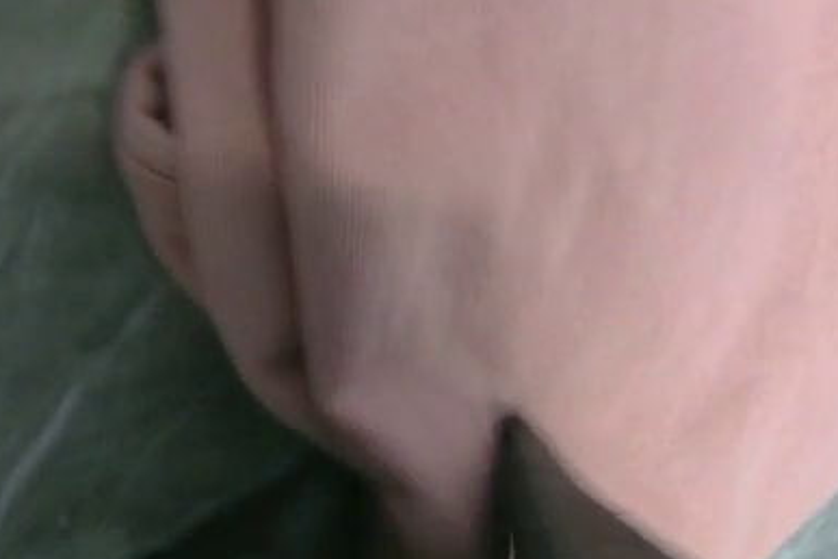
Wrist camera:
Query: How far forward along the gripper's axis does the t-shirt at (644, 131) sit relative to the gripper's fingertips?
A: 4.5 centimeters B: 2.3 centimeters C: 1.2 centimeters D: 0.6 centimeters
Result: A
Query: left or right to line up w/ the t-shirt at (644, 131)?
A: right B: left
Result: A
